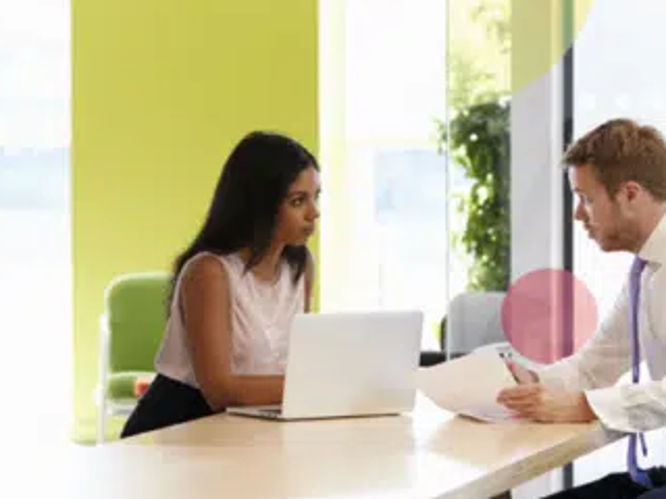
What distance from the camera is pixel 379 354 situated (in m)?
4.40

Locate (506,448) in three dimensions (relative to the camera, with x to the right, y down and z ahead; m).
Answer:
(0.32, 0.36, 3.87)

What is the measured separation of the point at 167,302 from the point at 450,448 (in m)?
1.03

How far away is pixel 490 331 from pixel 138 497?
2647 mm

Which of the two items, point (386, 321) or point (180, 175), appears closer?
point (386, 321)

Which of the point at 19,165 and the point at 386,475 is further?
the point at 19,165

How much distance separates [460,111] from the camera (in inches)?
226

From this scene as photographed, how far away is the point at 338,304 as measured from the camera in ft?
29.6

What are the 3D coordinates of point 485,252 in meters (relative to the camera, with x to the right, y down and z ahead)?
(0.42, 0.01, 5.78)

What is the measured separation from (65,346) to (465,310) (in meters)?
3.86

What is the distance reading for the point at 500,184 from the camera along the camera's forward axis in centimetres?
579

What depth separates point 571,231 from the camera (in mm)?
5784

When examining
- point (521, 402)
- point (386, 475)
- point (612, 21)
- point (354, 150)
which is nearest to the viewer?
point (386, 475)

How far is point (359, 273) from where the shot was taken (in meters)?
9.04

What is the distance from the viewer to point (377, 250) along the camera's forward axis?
9.07 metres

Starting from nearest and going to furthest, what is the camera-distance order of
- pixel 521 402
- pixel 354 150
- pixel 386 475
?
pixel 386 475 < pixel 521 402 < pixel 354 150

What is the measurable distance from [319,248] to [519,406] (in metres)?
4.89

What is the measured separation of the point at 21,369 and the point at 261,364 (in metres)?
4.88

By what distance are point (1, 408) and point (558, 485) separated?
13.4 ft

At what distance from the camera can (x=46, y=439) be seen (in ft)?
30.8

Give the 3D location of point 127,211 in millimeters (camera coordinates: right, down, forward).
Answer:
(-865, -163, 9151)

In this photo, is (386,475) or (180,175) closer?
(386,475)

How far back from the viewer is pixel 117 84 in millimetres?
9171
